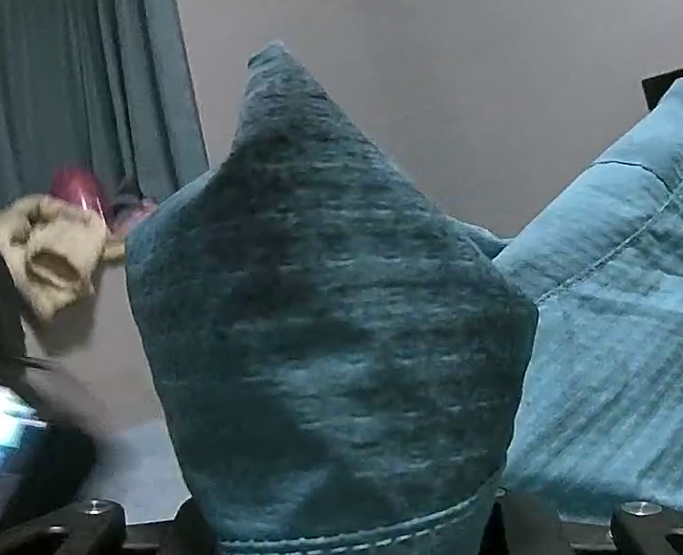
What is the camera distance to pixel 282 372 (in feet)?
0.23

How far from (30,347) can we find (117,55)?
101.8 cm

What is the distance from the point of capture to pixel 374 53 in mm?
2671

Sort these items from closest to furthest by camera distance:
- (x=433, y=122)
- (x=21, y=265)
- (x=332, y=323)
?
1. (x=332, y=323)
2. (x=21, y=265)
3. (x=433, y=122)

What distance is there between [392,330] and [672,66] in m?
2.16

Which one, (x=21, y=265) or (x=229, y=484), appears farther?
(x=21, y=265)

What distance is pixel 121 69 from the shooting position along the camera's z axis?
2.19 meters

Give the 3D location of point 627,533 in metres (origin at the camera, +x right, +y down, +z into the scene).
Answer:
(0.036, 0.033, 0.081)

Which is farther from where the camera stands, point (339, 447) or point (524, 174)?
point (524, 174)

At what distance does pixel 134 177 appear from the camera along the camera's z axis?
217.9cm

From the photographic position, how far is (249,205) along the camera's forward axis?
6.8 cm

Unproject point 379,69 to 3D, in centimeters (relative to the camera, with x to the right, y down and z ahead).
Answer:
(14.5, -81.9, 268.6)

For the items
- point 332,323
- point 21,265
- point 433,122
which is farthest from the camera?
point 433,122

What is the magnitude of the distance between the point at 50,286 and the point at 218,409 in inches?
76.90

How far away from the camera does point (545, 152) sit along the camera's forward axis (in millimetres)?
2280

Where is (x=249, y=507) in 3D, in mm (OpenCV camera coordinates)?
(-10, 25, 72)

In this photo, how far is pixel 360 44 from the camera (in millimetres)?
2622

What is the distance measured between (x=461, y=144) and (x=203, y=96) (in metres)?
0.94

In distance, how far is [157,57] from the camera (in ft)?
7.08

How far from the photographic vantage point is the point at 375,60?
2.69m

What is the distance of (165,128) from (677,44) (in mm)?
1620

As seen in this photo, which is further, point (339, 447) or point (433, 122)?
point (433, 122)
